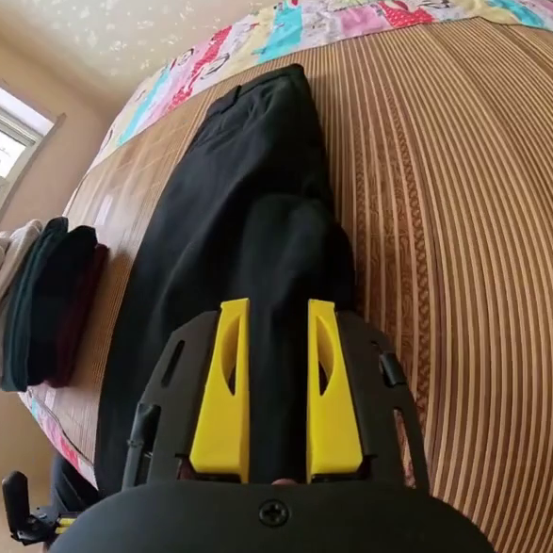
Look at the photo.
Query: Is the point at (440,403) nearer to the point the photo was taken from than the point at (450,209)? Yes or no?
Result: Yes
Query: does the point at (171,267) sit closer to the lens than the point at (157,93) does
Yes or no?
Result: Yes
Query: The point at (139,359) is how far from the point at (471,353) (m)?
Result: About 0.347 metres
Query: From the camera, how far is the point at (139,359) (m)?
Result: About 0.293 metres
